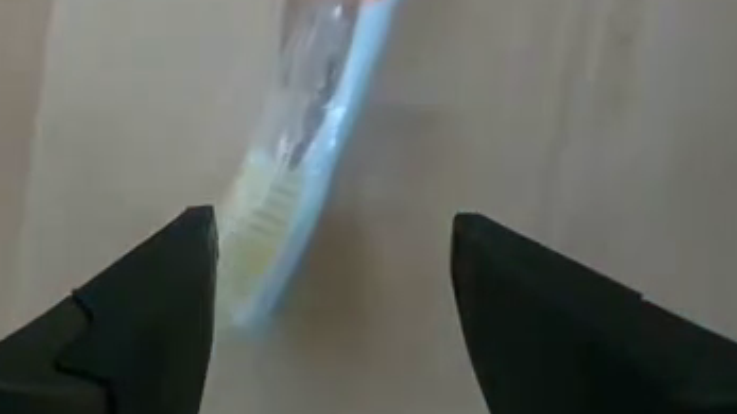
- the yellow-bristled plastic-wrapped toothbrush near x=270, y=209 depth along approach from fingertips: 1.9cm.
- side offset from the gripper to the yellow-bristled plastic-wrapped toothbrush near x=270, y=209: Left by 1.1cm.
